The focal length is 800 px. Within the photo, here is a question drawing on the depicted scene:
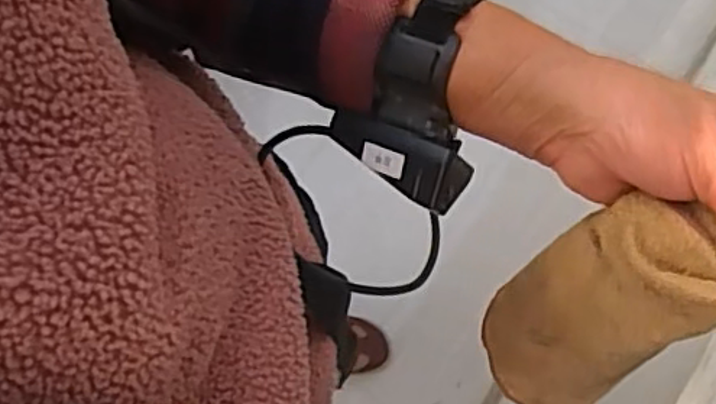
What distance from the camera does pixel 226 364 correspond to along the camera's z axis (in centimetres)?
29.9

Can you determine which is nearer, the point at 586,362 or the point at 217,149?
the point at 217,149

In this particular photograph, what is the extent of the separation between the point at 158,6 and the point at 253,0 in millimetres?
66

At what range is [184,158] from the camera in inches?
11.15

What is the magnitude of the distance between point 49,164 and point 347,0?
0.174 metres

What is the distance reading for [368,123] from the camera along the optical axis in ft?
1.213

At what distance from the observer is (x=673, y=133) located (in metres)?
0.304

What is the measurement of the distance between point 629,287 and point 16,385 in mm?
256

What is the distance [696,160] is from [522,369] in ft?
0.696

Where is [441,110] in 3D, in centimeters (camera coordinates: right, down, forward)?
(3.7, -4.1, 35.6)

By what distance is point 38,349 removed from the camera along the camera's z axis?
0.620 feet

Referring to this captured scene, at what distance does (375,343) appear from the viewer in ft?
3.923

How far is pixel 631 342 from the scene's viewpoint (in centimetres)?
37.8

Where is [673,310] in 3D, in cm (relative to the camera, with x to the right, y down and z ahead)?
(13.4, 4.6, 34.0)

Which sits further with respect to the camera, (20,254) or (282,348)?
(282,348)

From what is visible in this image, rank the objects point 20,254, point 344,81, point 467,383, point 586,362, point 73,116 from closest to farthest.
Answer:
point 20,254 → point 73,116 → point 344,81 → point 586,362 → point 467,383

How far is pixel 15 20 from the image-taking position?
18.4 cm

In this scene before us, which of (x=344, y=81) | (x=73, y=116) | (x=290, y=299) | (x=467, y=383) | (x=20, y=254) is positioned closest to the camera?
(x=20, y=254)

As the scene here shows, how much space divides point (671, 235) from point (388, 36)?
14.3cm

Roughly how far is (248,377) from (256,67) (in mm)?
148

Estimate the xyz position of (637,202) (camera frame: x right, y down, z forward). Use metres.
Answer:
(0.118, 0.000, 0.336)

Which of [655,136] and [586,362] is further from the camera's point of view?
[586,362]

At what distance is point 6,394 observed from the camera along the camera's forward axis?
18.8cm
